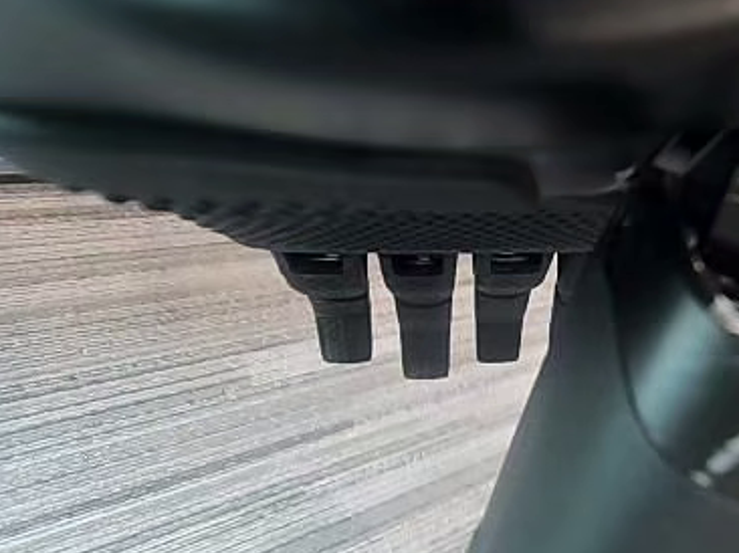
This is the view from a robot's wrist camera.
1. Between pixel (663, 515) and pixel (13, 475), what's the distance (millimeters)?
About 623 mm.
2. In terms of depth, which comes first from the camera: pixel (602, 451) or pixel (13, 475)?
Pixel (602, 451).
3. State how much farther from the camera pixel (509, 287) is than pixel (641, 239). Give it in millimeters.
About 56 mm.
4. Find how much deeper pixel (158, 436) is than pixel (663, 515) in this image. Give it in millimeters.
About 556 mm.
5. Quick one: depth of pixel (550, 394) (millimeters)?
About 81 mm.
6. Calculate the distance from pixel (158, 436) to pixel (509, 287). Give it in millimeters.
About 560 mm.
